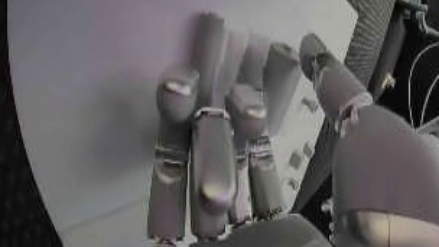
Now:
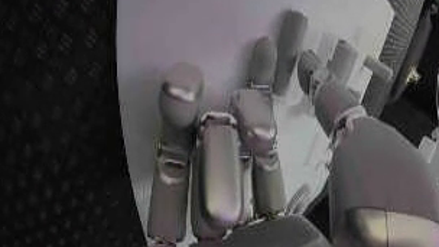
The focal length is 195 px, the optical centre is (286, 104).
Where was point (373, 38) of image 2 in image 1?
[337, 45]
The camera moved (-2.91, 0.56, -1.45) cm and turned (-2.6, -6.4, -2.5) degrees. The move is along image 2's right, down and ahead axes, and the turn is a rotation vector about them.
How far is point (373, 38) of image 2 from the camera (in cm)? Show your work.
In image 1: (337, 45)
Lens distortion: too large to triangulate
Depth ≈ 28.4 cm
